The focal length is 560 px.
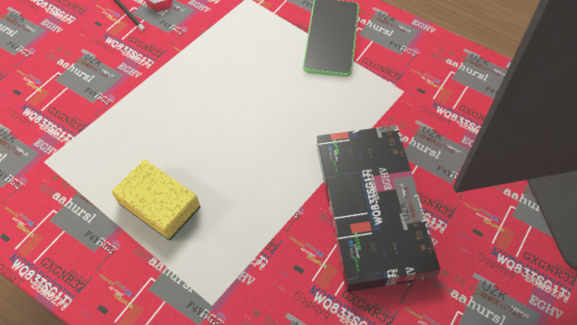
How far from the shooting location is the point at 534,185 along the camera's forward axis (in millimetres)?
729

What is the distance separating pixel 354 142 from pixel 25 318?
1.246 meters

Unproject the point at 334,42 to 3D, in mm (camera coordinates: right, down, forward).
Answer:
(73, -189, 869)

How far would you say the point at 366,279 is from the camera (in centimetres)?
65.1

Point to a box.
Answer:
(375,209)

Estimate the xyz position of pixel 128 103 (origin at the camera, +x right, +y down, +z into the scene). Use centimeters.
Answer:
(-23.2, -8.6, 82.7)

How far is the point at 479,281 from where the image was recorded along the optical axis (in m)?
0.675

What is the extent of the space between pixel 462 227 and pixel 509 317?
12.2 centimetres

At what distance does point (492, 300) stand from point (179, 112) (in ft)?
1.618

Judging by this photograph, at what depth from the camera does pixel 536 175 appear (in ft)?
1.954

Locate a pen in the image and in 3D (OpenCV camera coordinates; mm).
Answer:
(126, 10), at (-262, -246, 915)

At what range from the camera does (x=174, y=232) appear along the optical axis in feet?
2.335

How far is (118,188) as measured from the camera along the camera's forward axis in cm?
71.6

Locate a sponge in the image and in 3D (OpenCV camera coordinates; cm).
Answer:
(156,199), at (-16.4, 4.6, 70.6)

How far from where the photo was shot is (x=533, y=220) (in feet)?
2.342

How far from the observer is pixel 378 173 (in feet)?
2.371
